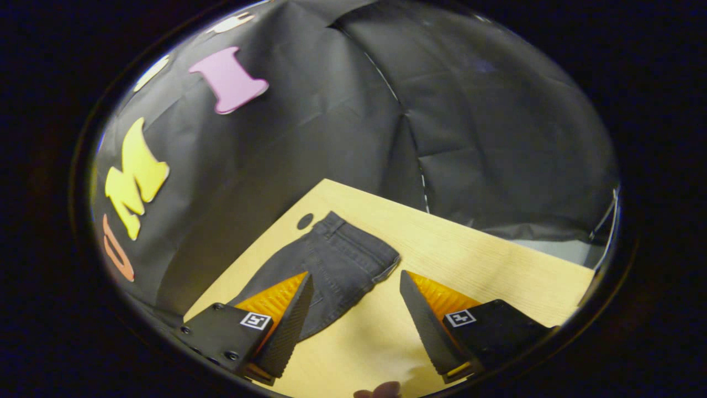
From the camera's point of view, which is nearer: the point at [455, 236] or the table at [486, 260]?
The table at [486, 260]
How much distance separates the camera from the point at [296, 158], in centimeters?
47 centimeters
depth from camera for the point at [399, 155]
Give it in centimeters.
60 centimeters
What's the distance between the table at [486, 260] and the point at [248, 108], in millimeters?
574 millimeters
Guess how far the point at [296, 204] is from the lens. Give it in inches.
20 inches
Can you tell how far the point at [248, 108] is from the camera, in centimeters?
33 centimeters
